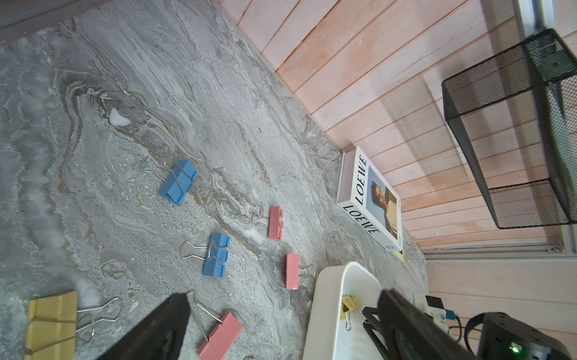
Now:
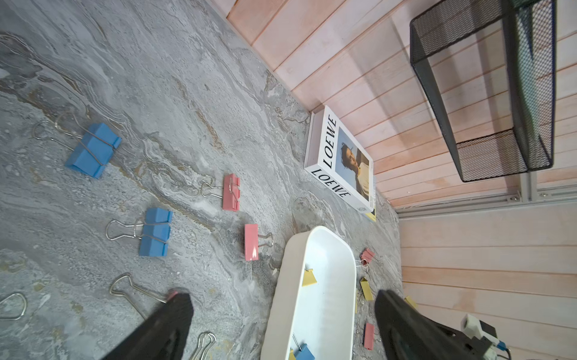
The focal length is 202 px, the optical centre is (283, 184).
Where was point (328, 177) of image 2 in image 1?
[359, 213]
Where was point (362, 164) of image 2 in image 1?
[390, 202]
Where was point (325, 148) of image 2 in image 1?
[357, 185]
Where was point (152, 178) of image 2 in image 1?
[216, 207]
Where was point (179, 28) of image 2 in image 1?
[242, 83]
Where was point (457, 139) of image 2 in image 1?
[489, 185]
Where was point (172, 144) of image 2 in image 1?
[232, 178]
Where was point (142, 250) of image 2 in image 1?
[207, 270]
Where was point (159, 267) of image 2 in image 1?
[216, 287]
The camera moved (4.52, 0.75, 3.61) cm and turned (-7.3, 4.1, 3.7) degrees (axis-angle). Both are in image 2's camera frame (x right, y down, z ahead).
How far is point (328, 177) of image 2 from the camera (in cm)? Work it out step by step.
Same point in image 1: (359, 213)
Lens distortion: small
Corrected for the turn = (359, 213) rotated by (7.3, -4.1, -3.7) degrees = (343, 182)
Disparity in x = 343 - 328 = 15 px
Pixels from centre = 343 - 283 = 60 px
Depth = (focal length * move right - pixels from centre * move ahead) / disparity = (202 * 4.52 - 60 * 3.61) / 15 = (913.04 - 216.6) / 15 = 696.44 / 15 = 46.4 cm
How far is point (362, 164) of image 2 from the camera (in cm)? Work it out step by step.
Same point in image 1: (390, 202)
Lens distortion: small
Corrected for the turn = (390, 202) rotated by (7.3, -4.1, -3.7) degrees = (372, 170)
Disparity in x = 372 - 362 = 10 px
Pixels from centre = 372 - 283 = 89 px
Depth = (focal length * move right - pixels from centre * move ahead) / disparity = (202 * 4.52 - 89 * 3.61) / 10 = (913.04 - 321.29) / 10 = 591.75 / 10 = 59.2 cm
